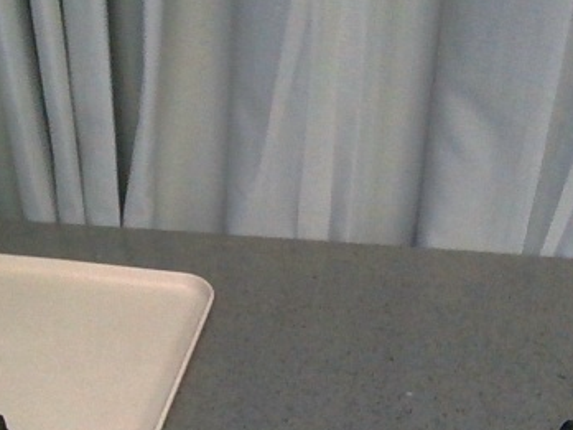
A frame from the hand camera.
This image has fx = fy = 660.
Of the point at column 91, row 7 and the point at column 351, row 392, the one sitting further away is the point at column 91, row 7.
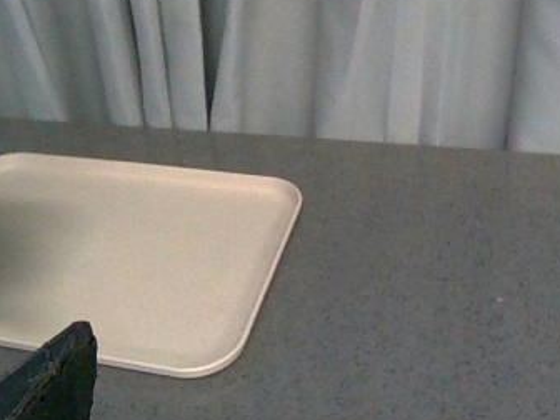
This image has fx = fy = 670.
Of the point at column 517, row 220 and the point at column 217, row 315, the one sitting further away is the point at column 517, row 220.
